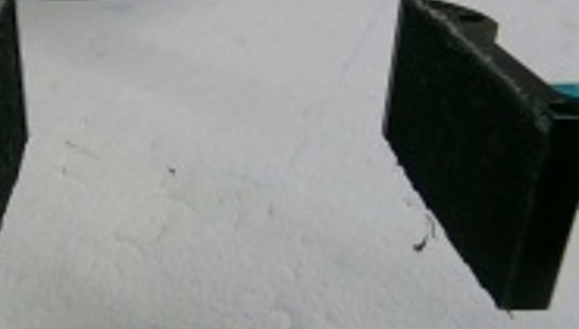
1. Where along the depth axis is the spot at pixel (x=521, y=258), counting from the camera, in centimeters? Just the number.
9.0
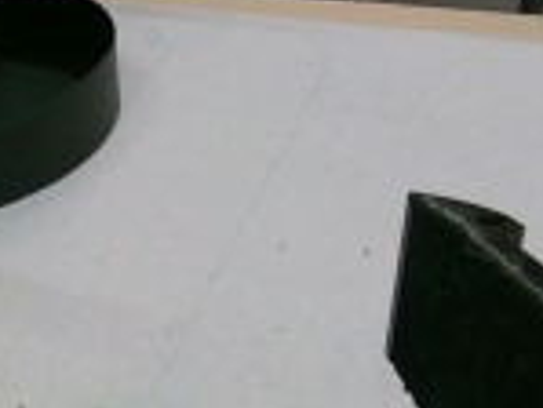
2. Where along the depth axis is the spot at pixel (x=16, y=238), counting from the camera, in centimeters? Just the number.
24.9
